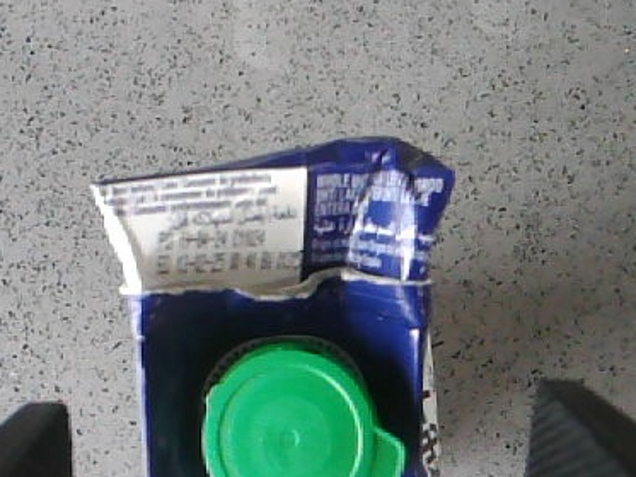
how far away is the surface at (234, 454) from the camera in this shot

15.2 cm

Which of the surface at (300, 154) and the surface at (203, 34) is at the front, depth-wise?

the surface at (300, 154)

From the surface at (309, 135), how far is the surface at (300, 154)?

20.8 cm

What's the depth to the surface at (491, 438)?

33.8 cm

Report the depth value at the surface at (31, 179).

36.4 cm

